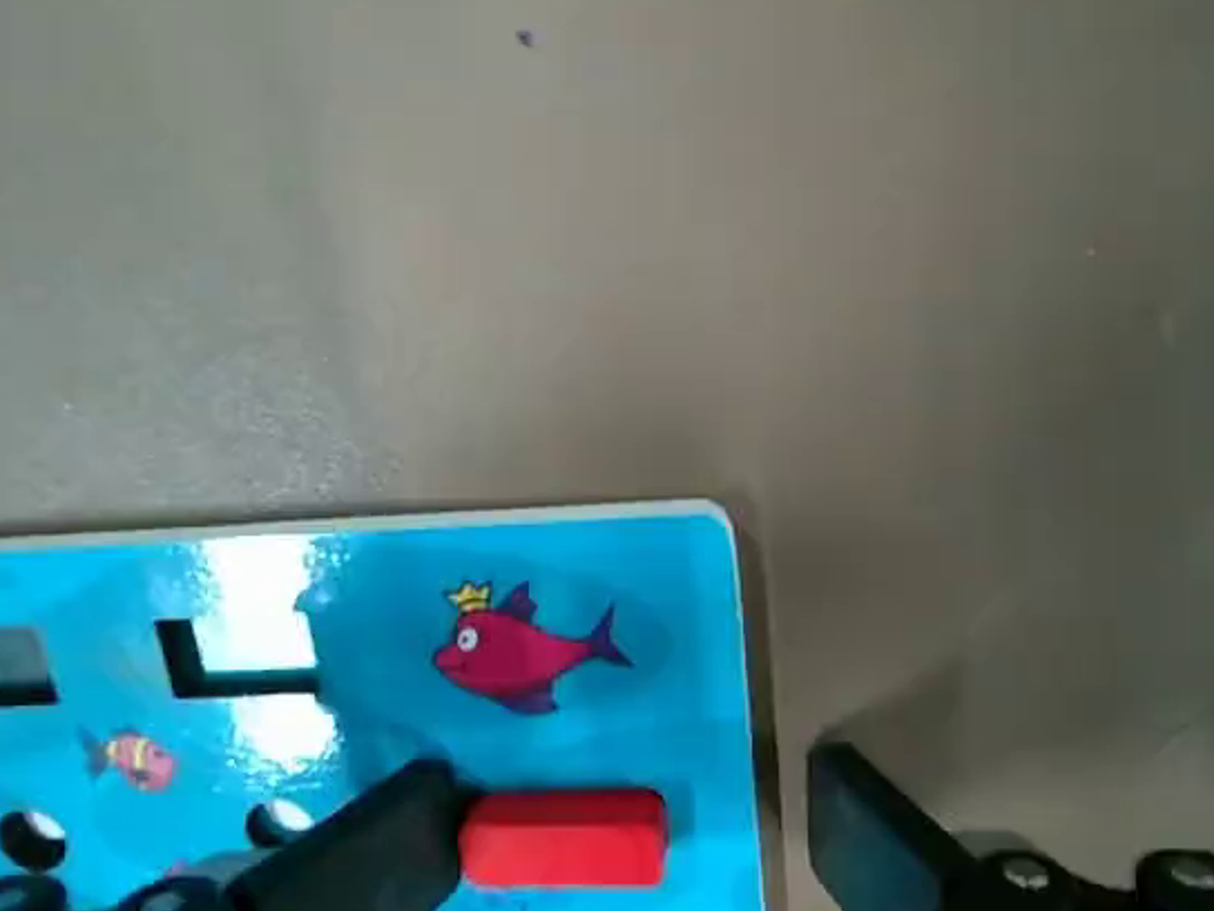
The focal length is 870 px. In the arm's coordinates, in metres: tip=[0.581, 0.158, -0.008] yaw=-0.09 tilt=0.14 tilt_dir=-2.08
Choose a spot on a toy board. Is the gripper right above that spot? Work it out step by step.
Toy board: pixel (617, 688)
Where the gripper would land: (644, 744)
Offset right in the image ~ -0.003 m
Offset up in the image ~ 0.020 m
Image right, in the arm's axes = (cos(yaw), sin(yaw)) = (cos(-0.09), sin(-0.09)) = (0.996, -0.090)
Image up, in the arm's axes = (-sin(yaw), cos(yaw)) = (0.090, 0.996)
Move = offset right * image right + offset up * image up = -0.003 * (0.996, -0.090) + 0.020 * (0.090, 0.996) = (-0.001, 0.020) m
Target = tip + move = (0.581, 0.158) + (-0.001, 0.020) = (0.580, 0.178) m
Distance to move = sqrt((-0.001)**2 + 0.020**2) = 0.02002 m
Lined up (within 0.02 m)? 0.02002 >= 0.02, so no
